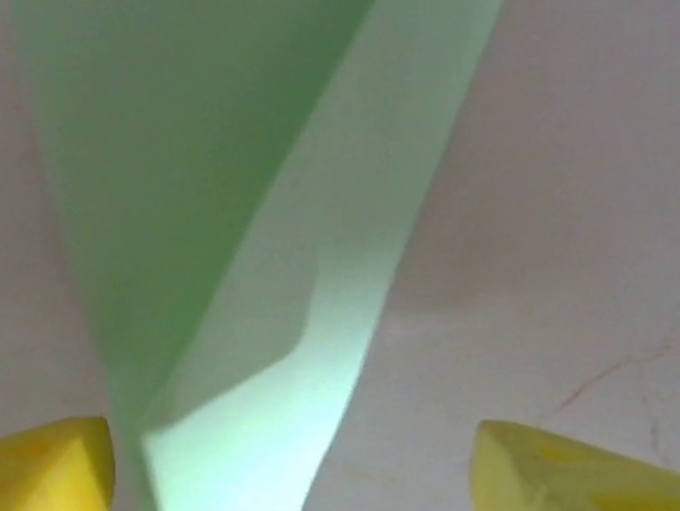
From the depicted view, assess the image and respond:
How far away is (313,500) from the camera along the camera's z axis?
5.23 inches

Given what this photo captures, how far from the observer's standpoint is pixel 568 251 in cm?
11.6

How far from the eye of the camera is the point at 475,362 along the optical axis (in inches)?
4.84

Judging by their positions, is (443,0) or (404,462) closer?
(443,0)

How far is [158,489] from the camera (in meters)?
0.128

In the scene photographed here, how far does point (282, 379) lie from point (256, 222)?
0.104 ft

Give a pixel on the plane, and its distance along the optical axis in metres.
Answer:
(243, 158), 0.103 metres

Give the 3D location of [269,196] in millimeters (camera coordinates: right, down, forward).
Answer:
(-12, -10, 106)

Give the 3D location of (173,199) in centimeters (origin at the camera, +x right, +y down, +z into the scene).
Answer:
(-2.8, -0.9, 10.5)

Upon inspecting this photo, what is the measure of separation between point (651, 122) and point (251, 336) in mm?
77

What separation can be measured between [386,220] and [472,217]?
15 millimetres

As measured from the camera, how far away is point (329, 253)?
0.365ft

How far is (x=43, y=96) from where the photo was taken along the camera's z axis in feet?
0.315

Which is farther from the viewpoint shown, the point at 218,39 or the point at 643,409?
the point at 643,409

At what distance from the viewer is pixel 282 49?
0.097 meters

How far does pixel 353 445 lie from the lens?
128 millimetres
